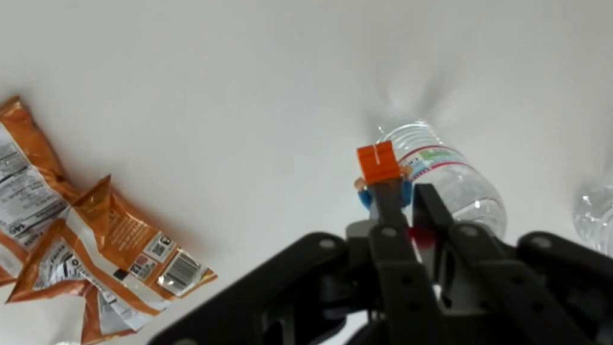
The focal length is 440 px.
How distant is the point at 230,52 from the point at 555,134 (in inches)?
11.84

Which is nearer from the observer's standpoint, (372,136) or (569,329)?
(569,329)

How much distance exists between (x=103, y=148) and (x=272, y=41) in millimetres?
184

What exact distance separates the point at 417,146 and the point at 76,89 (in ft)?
0.963

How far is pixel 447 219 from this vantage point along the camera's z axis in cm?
13.6

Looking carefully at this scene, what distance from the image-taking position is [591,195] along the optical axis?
408 millimetres

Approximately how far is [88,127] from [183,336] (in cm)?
36.4

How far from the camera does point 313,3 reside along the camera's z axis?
14.06 inches

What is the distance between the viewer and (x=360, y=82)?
38.1 centimetres

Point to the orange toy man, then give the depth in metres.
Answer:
(378, 162), 0.184 metres

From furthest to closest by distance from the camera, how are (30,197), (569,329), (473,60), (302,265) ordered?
(30,197)
(473,60)
(302,265)
(569,329)

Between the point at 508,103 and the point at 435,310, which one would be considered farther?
the point at 508,103

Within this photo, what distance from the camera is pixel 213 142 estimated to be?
40.5 centimetres

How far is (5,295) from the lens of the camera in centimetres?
47.4

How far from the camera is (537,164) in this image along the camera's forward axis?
15.90 inches

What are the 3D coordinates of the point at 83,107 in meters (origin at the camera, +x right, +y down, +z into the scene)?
(-0.196, -0.057, 0.394)

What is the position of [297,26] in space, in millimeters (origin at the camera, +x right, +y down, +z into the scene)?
(-7, -122, 364)

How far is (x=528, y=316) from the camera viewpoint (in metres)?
0.085
